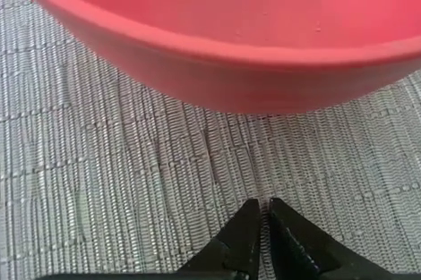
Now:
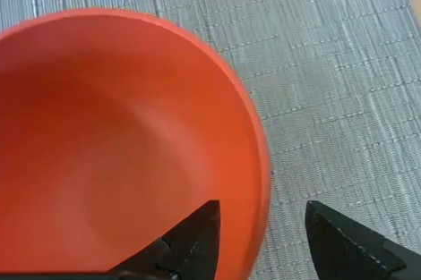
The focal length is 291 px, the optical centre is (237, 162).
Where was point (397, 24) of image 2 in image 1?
out of view
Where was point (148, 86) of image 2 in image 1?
out of view
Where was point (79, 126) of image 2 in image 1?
out of view
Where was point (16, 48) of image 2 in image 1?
out of view
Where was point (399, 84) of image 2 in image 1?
out of view
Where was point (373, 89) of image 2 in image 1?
out of view
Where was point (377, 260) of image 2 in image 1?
on the gripper
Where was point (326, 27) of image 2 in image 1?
out of view
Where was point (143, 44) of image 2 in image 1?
out of view
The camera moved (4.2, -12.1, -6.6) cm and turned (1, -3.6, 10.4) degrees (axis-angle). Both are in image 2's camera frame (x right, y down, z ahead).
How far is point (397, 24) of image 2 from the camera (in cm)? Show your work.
In image 1: out of view, so can't triangulate
Depth by eye ≈ 19.8 cm
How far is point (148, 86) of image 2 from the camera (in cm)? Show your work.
In image 1: out of view, so can't triangulate
Depth by eye ≈ 15.1 cm
